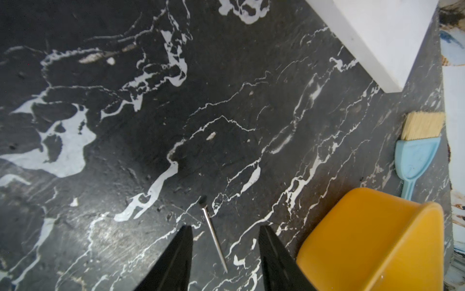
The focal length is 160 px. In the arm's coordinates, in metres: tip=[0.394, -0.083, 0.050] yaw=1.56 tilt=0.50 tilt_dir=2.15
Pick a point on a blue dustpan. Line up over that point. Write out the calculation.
Blue dustpan: at (415, 153)
Spot straight below the gripper: (207, 200)
Gap right in the picture ≈ 0.321 m
Gap up in the picture ≈ 0.003 m
Picture right, in the arm's axes = (cos(yaw), sin(yaw)) = (cos(1.56), sin(1.56)) = (0.011, 1.000)
Picture up, in the arm's axes = (-sin(yaw), cos(yaw)) = (-1.000, 0.011)
Move = gap right × picture right + gap up × picture up = 0.321 × (0.011, 1.000) + 0.003 × (-1.000, 0.011) = (0.001, 0.321) m
Target = tip + move = (0.394, -0.083) + (0.001, 0.321) = (0.395, 0.238) m
Length of the move = √(0.001² + 0.321²) = 0.321 m
Lined up before the move (within 0.02 m)? 0.321 ≥ 0.02, so no
